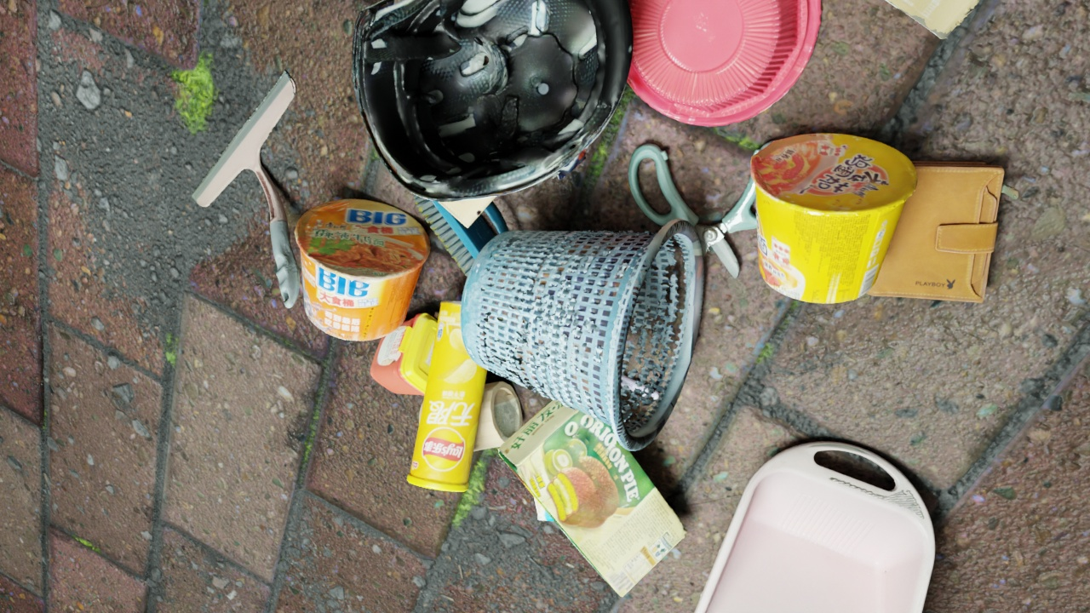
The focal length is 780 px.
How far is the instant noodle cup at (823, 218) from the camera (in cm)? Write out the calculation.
Edges: (833, 133), (833, 303)
True span ≈ 15.5 cm
Span in pixels = 303 − 133 = 170 px
Distance from the camera = focal length × true span / span in pixels = 780 × 15.5 / 170 = 71.1 cm
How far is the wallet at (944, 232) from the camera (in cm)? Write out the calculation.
Edges: (941, 161), (941, 300)
True span ≈ 12.9 cm
Span in pixels = 300 − 161 = 139 px
Distance from the camera = focal length × true span / span in pixels = 780 × 12.9 / 139 = 72.4 cm
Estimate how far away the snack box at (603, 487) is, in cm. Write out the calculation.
Edges: (530, 418), (656, 565)
True span ≈ 22.3 cm
Span in pixels = √((656 − 530)² + (565 − 418)²) = 194 px
Distance from the camera = focal length × true span / span in pixels = 780 × 22.3 / 194 = 89.7 cm
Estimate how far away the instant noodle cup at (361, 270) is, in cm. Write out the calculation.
Edges: (361, 199), (361, 341)
True span ≈ 16.6 cm
Span in pixels = 341 − 199 = 142 px
Distance from the camera = focal length × true span / span in pixels = 780 × 16.6 / 142 = 91.2 cm
